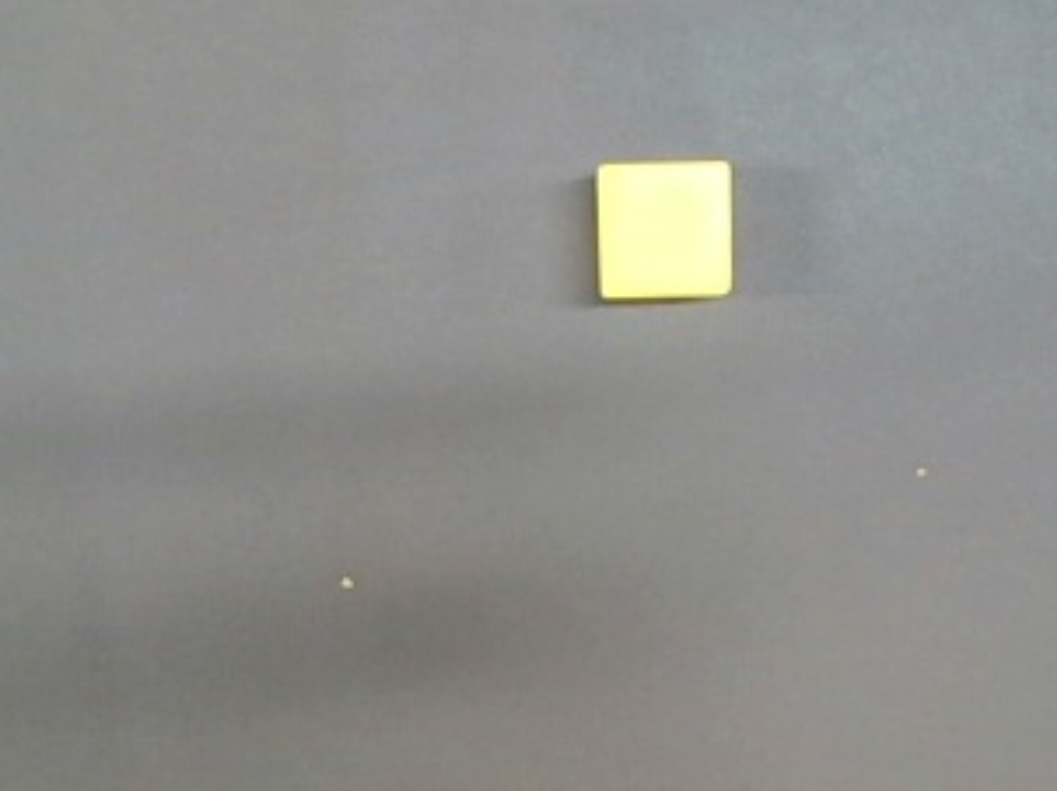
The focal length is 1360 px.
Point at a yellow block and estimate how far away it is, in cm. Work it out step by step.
Location: (663, 236)
Opposite edges: (663, 162), (663, 302)
Size in the image = 302 - 162 = 140 px
True size ≈ 5.2 cm
Depth = focal length · true size / size in the image = 1360 · 5.2 / 140 = 50.5 cm
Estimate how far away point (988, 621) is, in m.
0.57
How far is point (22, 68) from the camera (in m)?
0.55
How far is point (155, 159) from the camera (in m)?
0.56
